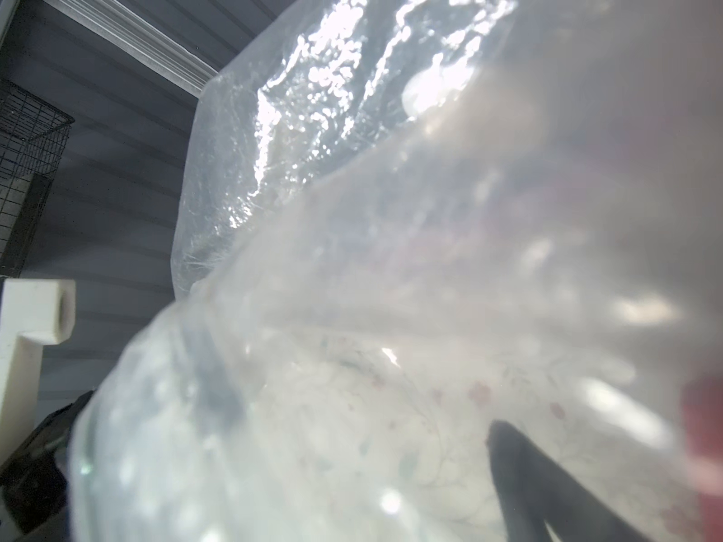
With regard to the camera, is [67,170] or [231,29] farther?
[231,29]

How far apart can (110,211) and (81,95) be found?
0.17 m

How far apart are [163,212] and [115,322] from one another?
189 millimetres

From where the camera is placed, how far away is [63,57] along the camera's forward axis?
43.0 centimetres

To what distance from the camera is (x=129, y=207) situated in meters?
0.48

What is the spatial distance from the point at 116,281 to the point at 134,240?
6.8 cm

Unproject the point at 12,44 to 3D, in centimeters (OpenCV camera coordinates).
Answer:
(-49.1, -29.7, 39.2)

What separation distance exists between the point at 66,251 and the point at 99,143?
6.59 inches

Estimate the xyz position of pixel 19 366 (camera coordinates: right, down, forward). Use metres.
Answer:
(-0.152, 0.039, 0.126)

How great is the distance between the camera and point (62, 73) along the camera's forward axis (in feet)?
1.40

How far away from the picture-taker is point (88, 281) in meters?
0.44

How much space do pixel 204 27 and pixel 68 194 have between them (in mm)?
344

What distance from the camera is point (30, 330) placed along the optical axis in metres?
0.13

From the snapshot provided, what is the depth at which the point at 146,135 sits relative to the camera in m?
0.50

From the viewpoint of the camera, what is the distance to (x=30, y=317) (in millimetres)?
129

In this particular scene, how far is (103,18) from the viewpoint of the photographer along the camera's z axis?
46.2 centimetres

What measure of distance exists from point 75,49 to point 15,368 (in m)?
0.56

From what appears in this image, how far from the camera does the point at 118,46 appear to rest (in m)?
0.48

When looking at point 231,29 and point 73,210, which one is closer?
point 73,210

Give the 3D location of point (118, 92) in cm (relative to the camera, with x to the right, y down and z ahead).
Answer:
(-40.5, -27.6, 47.6)
